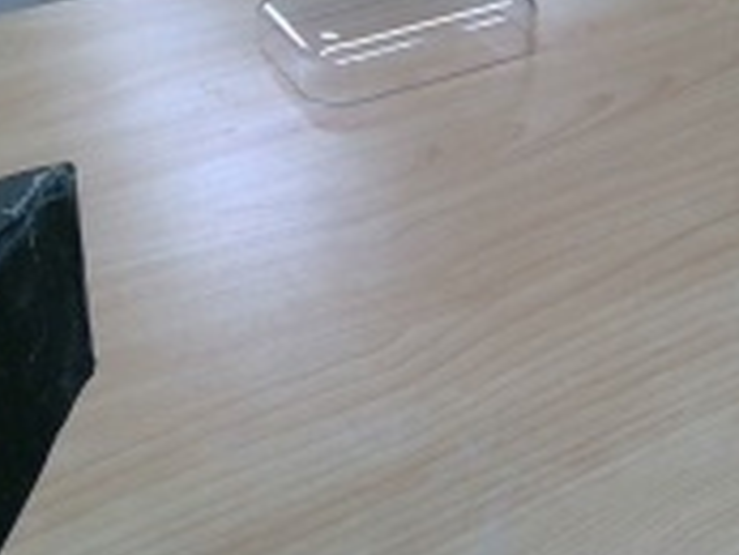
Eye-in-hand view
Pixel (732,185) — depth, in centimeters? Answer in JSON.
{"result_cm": 40.7}
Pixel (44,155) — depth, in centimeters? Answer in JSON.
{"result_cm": 46.3}
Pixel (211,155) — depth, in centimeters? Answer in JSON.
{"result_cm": 45.4}
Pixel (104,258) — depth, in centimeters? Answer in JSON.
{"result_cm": 39.7}
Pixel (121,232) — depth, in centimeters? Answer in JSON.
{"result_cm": 41.1}
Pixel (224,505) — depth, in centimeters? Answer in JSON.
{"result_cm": 30.1}
